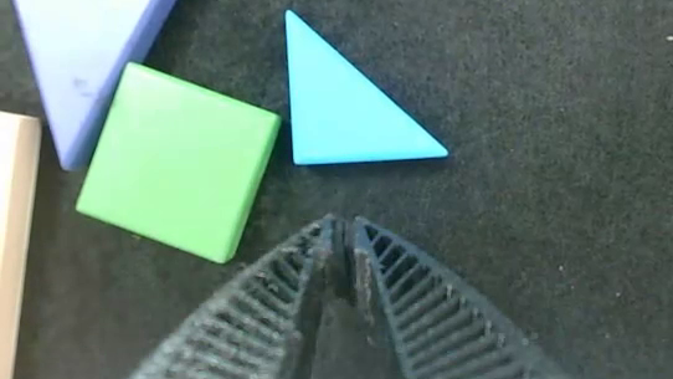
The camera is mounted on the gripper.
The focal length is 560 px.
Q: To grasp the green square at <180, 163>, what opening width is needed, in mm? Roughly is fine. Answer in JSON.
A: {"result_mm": 38}
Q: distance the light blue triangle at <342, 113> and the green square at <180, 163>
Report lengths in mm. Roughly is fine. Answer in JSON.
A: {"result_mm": 39}
